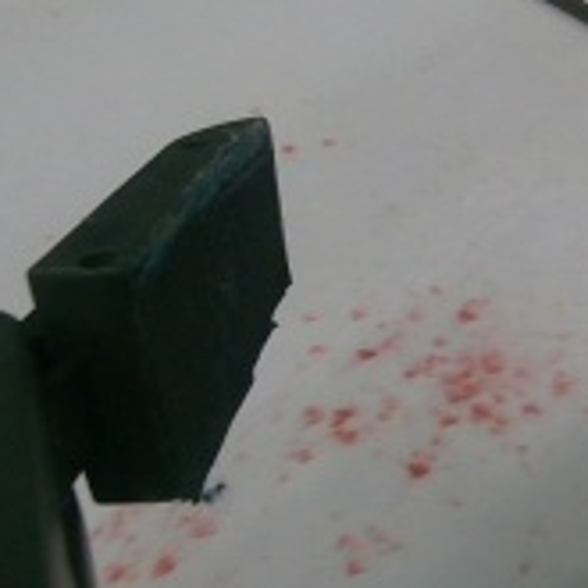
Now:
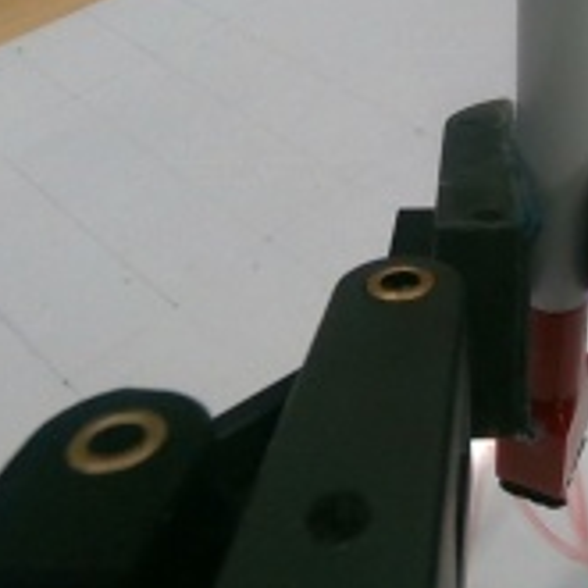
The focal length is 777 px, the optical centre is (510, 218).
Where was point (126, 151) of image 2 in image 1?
out of view
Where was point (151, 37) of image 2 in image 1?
out of view
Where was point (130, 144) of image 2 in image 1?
out of view
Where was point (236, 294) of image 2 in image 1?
out of view
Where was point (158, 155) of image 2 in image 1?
out of view
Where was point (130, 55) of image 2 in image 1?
out of view
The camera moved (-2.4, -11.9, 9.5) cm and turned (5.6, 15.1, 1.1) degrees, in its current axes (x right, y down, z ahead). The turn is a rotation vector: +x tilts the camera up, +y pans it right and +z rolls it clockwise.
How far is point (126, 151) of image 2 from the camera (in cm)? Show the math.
Same point in image 1: out of view, so can't triangulate
Estimated depth: about 24.1 cm
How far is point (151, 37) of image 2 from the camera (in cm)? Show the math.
Same point in image 1: out of view, so can't triangulate
Estimated depth: about 28.4 cm
